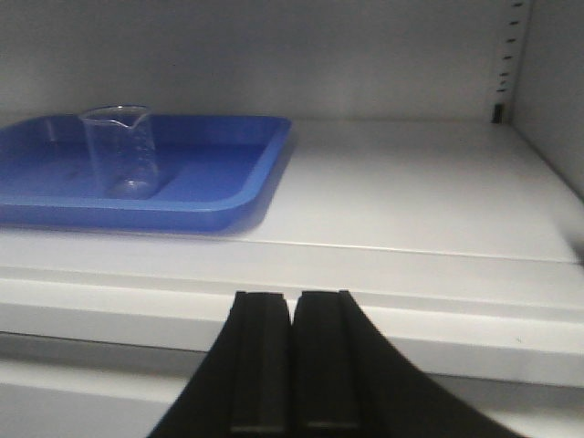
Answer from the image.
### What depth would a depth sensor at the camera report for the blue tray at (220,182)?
42.6 cm

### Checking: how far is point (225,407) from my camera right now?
7.2 cm

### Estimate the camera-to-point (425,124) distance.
59.3 cm

